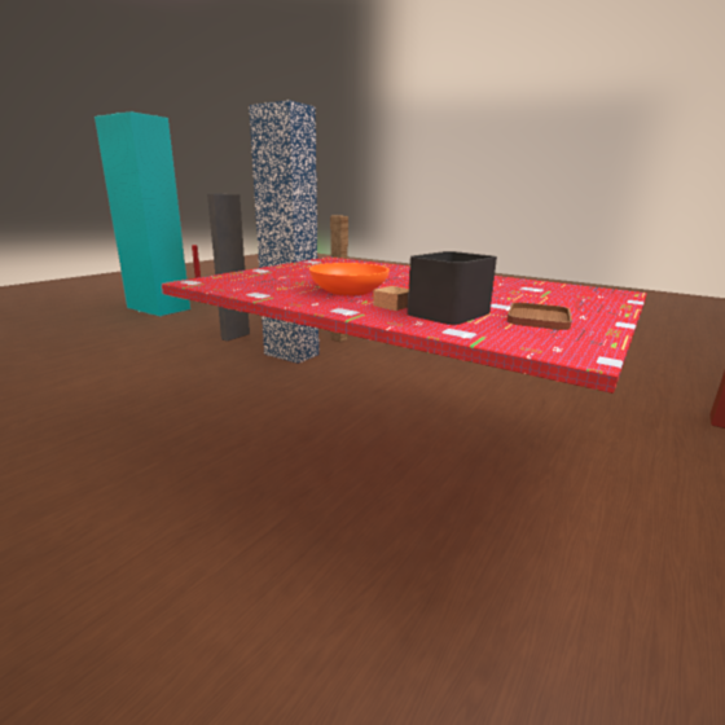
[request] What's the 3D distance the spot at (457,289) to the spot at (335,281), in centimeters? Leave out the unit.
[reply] 32.6
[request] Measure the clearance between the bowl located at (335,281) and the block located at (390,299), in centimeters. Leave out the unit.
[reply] 4.3
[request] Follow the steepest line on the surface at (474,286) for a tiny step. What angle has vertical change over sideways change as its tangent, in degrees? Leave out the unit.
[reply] 90
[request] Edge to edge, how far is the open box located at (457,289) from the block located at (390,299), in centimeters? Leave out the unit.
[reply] 2.9
